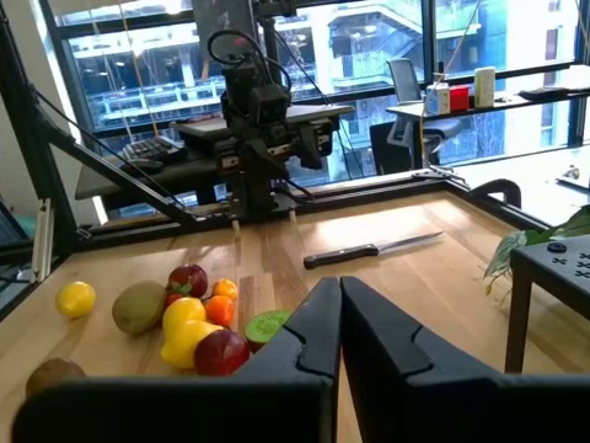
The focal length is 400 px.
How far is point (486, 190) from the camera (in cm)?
67.9
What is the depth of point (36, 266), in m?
0.637
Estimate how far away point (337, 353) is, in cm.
6.6
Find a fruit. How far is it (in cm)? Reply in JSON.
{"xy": [220, 351], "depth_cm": 33.6}
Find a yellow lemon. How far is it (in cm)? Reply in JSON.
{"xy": [75, 297], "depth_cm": 48.8}
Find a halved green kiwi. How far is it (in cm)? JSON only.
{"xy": [267, 321], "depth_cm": 38.2}
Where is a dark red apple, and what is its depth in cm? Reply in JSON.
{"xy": [188, 281], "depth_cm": 47.9}
